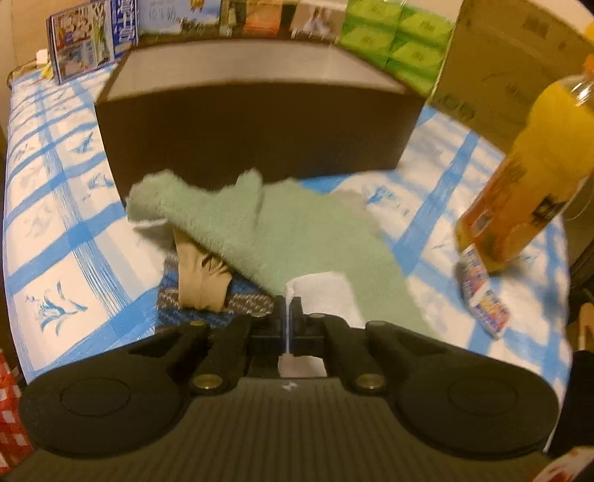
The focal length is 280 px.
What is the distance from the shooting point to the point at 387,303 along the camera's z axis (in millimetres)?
206

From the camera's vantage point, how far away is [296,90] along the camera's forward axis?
214 millimetres

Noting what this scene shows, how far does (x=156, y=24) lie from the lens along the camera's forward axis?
0.591 metres

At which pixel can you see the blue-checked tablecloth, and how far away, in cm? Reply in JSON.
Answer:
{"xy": [71, 230], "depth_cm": 21.4}

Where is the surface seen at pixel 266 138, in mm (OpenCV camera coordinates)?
(-21, -89, 244)

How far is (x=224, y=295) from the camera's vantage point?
0.574ft

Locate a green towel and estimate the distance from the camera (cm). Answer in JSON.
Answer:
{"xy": [297, 237], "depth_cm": 21.6}

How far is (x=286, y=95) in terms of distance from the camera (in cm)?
21.4

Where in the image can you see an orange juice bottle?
[527, 174]

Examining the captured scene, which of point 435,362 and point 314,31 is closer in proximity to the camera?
point 435,362

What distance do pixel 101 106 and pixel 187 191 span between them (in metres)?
0.100

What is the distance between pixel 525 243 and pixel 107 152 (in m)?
0.409

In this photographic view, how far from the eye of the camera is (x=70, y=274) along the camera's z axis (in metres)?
0.186

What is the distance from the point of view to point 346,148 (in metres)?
0.290

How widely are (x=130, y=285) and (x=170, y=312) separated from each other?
5.3 cm

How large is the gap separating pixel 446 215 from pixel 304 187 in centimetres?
18.5

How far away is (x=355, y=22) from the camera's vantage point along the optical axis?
0.508m

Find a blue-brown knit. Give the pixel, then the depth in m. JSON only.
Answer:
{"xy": [247, 303], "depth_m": 0.184}

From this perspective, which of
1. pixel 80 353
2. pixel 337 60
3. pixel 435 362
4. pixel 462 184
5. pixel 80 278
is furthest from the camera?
pixel 337 60

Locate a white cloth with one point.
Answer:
(327, 293)

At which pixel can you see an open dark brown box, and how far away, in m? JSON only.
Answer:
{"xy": [253, 134], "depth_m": 0.234}

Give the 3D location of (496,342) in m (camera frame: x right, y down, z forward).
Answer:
(0.205, 0.106, 0.202)

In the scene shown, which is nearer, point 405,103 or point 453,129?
point 405,103
